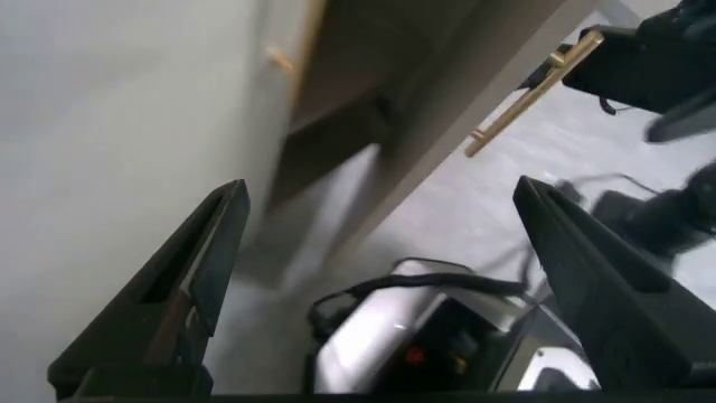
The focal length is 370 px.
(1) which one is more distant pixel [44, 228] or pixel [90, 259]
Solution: pixel [90, 259]
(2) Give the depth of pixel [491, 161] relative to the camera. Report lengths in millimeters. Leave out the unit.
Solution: 1190
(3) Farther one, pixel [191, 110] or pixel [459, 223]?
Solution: pixel [459, 223]
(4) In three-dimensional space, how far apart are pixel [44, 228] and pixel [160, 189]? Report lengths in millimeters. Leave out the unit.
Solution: 88
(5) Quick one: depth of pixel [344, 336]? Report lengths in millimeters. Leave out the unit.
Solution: 562
